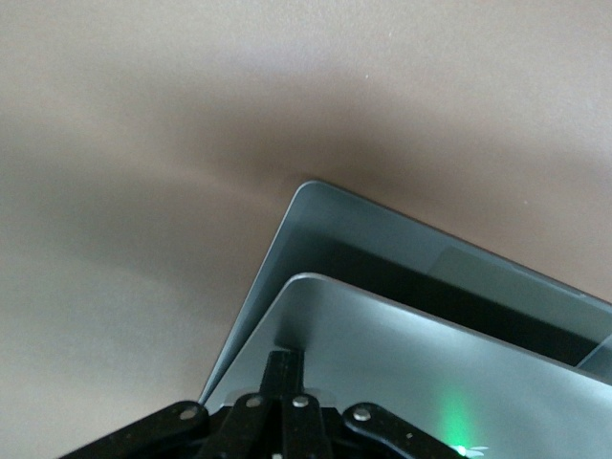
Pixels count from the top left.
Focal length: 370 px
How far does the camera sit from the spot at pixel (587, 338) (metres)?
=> I'd estimate 0.235 m.
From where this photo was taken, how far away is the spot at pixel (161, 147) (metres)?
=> Around 0.171 m.
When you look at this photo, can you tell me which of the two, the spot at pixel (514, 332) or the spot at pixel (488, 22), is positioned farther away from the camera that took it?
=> I'd go with the spot at pixel (514, 332).
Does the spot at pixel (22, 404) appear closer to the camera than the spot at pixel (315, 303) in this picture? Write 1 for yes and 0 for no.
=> 0
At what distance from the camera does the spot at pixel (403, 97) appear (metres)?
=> 0.165 m from the camera.
